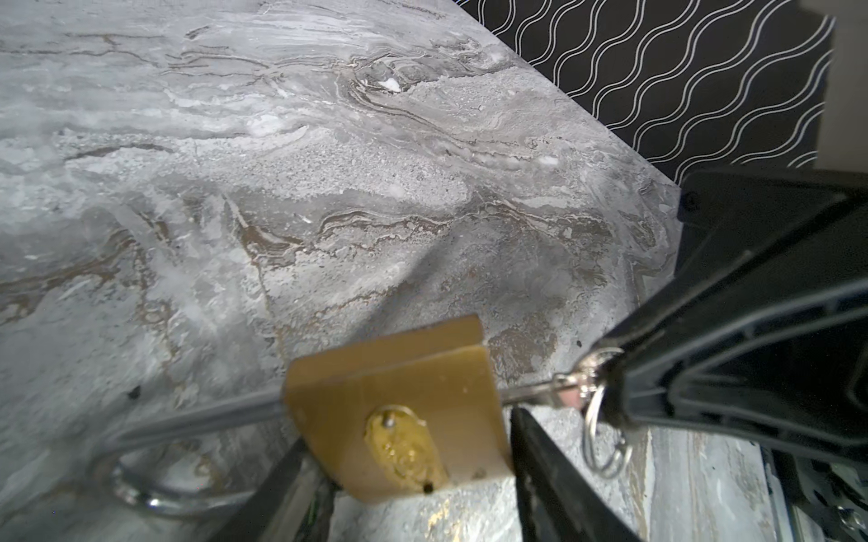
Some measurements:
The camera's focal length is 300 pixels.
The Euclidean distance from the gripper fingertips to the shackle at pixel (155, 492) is 9 cm.
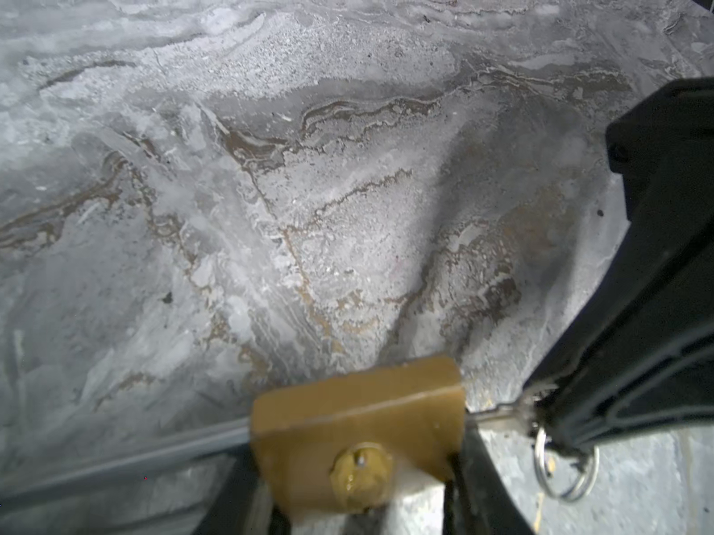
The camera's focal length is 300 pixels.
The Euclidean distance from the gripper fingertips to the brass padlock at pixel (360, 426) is 4 cm.
